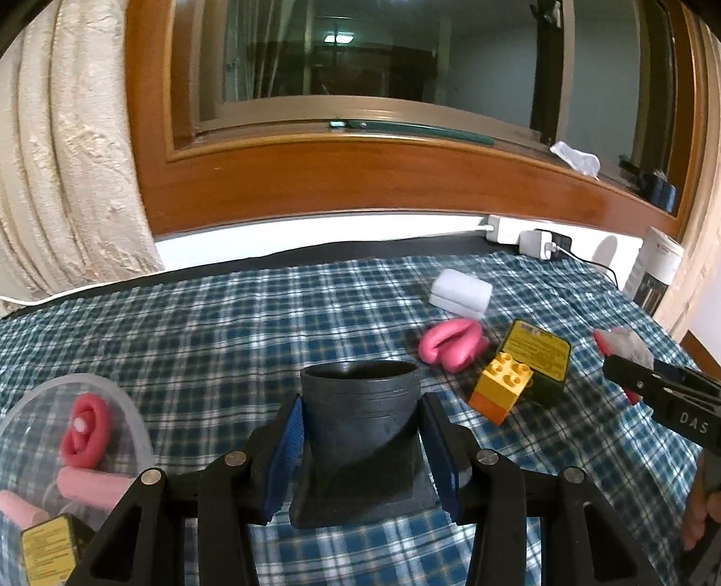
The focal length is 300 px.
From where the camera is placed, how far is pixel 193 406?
19.7 centimetres

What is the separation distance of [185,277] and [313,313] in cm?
20.3

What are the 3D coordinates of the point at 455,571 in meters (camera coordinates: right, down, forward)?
(0.053, 0.152, 0.107)

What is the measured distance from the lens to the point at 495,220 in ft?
1.47

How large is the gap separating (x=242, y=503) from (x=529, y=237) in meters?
0.51

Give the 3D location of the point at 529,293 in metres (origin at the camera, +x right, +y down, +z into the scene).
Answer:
(0.223, -0.004, 0.354)

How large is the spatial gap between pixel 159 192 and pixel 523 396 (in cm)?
47.0

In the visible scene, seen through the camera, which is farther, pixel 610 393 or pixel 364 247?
pixel 364 247

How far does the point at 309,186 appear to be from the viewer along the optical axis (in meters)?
0.38

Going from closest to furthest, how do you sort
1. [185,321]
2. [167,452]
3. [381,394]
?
[381,394] < [167,452] < [185,321]

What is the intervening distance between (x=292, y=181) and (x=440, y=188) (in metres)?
0.21

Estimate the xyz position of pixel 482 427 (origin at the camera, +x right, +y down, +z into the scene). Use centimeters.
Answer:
(9.1, 9.8, 19.3)

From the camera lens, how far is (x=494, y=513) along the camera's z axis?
4.9 cm

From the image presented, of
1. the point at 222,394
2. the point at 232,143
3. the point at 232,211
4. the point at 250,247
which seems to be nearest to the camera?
the point at 222,394

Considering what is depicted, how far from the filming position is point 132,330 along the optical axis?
26.6cm

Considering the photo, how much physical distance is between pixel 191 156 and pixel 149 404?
0.29 m

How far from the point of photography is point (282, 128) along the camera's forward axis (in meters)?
0.38

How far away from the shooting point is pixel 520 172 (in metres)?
0.42

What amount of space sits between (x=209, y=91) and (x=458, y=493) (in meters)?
0.55

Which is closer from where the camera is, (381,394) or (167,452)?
(381,394)

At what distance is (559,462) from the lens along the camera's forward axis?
160 millimetres

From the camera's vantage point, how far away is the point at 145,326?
271 millimetres

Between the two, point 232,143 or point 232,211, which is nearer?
point 232,143
